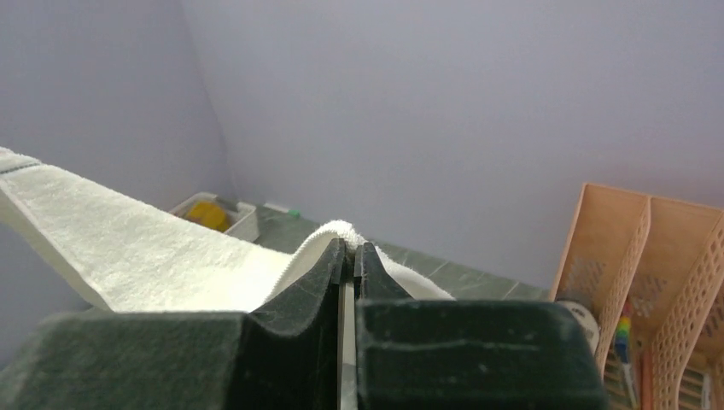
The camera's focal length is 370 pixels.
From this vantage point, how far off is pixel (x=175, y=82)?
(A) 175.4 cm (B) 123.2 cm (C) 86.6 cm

(C)

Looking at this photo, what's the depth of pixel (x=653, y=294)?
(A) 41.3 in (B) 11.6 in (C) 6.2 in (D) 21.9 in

(D)

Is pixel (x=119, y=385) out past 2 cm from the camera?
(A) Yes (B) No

(A)

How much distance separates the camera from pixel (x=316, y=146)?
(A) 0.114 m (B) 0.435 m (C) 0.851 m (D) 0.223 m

(C)

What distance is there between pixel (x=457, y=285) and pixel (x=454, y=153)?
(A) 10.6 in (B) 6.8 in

(A)

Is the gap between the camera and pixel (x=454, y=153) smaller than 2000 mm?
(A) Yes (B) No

(A)

